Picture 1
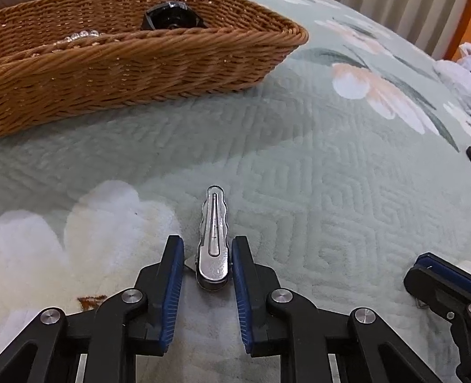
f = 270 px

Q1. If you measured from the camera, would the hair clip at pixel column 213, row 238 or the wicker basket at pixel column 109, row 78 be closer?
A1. The hair clip.

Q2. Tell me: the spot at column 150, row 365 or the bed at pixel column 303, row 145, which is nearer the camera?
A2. The spot at column 150, row 365.

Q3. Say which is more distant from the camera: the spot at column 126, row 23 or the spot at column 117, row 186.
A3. The spot at column 126, row 23.

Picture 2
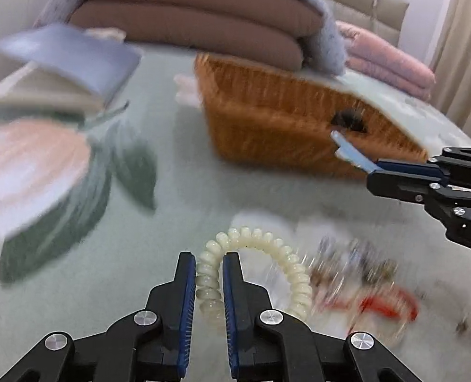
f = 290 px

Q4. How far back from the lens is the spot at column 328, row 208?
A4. Roughly 10.7 inches.

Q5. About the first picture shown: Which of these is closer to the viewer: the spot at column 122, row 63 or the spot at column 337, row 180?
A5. The spot at column 122, row 63.

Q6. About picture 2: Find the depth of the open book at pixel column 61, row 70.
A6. Roughly 10.6 inches.

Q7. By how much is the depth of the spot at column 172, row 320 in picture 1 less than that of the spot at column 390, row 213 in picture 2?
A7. 8.5 inches.

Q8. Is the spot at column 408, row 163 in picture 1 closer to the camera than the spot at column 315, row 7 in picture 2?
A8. Yes.

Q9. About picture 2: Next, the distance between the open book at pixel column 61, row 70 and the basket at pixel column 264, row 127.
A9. Roughly 9.4 inches.

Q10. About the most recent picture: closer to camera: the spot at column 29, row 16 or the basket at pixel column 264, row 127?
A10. The basket at pixel column 264, row 127.

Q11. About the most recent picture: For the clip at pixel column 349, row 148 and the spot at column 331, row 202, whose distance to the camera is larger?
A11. The spot at column 331, row 202.

